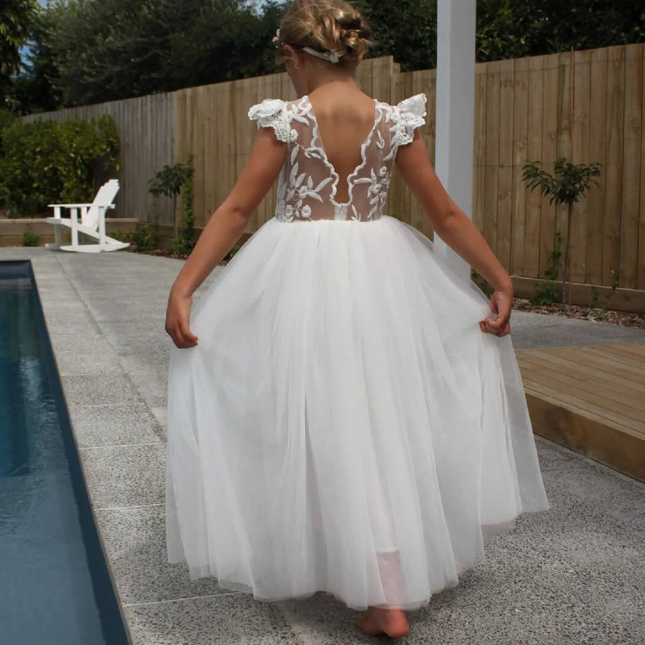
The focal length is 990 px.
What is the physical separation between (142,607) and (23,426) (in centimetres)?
286

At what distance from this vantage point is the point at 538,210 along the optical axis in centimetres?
705

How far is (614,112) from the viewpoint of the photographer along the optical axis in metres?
6.46

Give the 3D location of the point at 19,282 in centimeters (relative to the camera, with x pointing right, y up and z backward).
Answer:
(-326, 43, -1058)

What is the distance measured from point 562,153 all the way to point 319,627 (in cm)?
533

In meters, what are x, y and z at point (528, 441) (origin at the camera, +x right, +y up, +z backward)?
(0.48, -0.28, -2.31)

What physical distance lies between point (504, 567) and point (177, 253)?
9.95 meters

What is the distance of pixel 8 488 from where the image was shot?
3.86m

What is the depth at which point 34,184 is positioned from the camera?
14.9 meters

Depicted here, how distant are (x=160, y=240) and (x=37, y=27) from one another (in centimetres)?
1618

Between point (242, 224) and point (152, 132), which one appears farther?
point (152, 132)

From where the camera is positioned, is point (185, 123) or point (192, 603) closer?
point (192, 603)

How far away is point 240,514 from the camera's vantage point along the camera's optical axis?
2015mm

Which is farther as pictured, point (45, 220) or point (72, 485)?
point (45, 220)

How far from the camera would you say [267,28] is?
21103mm

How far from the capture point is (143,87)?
2531 cm

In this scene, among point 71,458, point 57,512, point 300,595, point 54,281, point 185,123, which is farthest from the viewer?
point 185,123

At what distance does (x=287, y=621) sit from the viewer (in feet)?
6.99

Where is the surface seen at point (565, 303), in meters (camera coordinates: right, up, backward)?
(1.66, 0.13, -6.74)

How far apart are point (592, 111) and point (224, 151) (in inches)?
213

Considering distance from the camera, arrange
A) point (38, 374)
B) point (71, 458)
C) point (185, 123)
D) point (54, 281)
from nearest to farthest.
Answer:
1. point (71, 458)
2. point (38, 374)
3. point (54, 281)
4. point (185, 123)

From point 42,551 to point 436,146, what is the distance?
2.29m

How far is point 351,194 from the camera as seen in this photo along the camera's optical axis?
6.93 feet
